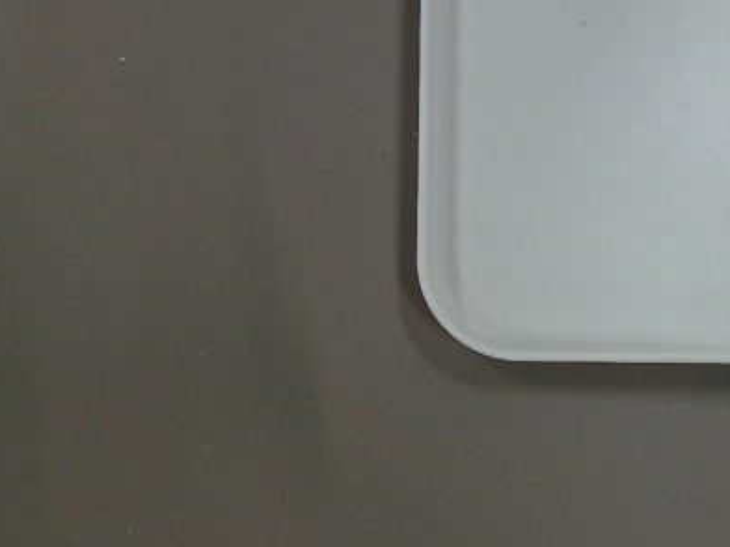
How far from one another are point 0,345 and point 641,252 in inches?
8.81

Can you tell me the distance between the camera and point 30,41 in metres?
0.329

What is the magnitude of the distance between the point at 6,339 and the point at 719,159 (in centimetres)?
26.0

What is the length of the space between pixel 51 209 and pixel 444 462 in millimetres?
162

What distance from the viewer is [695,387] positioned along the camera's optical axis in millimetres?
295

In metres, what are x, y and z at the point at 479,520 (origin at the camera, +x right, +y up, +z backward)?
(0.038, -0.083, -0.285)

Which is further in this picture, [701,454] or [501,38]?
[501,38]

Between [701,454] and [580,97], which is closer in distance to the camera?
[701,454]

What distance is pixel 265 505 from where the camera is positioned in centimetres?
28.7

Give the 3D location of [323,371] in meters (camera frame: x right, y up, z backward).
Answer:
(-0.014, -0.034, -0.298)

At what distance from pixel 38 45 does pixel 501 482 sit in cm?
22.6

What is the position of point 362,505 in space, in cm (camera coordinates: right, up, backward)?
(-0.1, -7.8, -28.7)

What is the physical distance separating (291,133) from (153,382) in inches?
3.96

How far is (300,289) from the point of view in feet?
1.001

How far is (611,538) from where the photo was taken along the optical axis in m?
0.282

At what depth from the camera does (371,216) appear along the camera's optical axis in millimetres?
312

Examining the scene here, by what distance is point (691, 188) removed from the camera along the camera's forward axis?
0.312m

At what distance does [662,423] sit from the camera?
11.49 inches

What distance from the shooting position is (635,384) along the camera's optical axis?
29.5 centimetres

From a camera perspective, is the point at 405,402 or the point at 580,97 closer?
the point at 405,402
